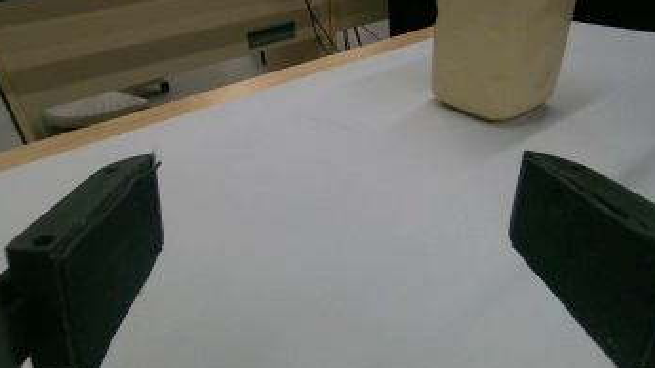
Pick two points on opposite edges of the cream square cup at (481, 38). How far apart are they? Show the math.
Actual size ≈ 10.1 cm
Opposite edges: (434, 35), (567, 45)
Size in the image = √((567 − 434)² + (45 − 35)²) = 133 px
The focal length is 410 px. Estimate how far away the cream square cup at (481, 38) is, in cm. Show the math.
Distance = focal length × actual size / size in the image = 410 × 10.1 / 133 = 31.1 cm
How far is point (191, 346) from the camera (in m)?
0.183
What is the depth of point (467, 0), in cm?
30.7
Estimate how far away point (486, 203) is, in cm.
25.0
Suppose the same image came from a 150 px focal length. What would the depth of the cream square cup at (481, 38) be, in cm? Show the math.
Distance = focal length × actual size / size in the image = 150 × 10.1 / 133 = 11.4 cm
